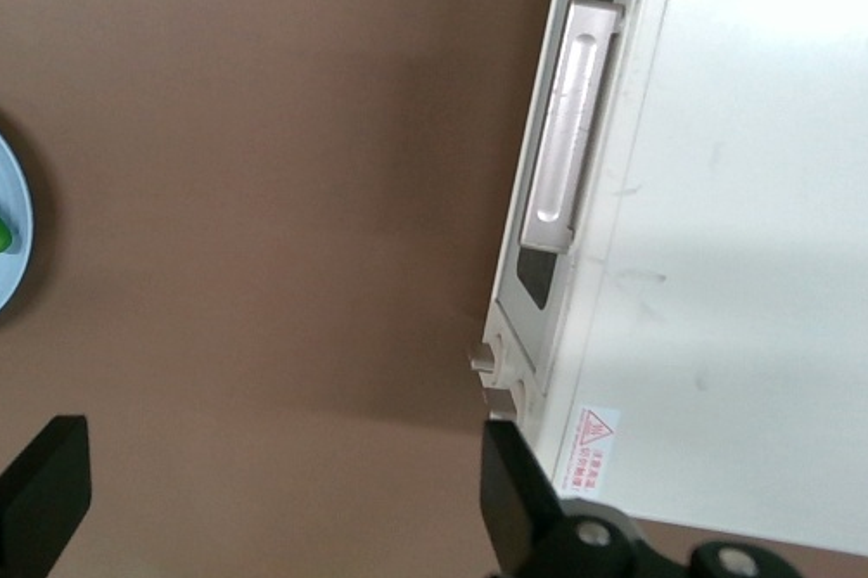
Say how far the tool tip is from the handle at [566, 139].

25.1 cm.

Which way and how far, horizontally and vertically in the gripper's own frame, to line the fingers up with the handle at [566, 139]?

12.9 cm to the right, 5.5 cm up.

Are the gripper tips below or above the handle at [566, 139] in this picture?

Below.

